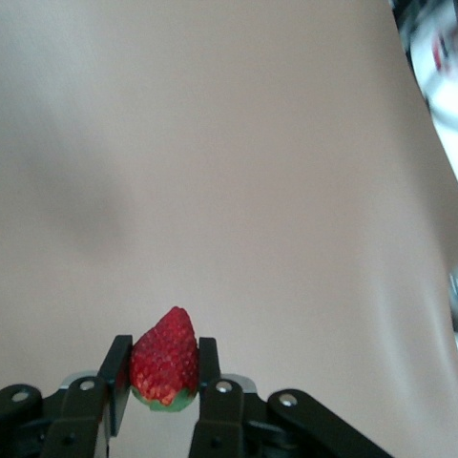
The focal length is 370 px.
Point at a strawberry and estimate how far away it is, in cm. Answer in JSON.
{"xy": [164, 366], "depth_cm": 13.4}
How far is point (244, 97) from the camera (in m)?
0.294
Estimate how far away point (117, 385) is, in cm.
13.0
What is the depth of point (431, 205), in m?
0.333
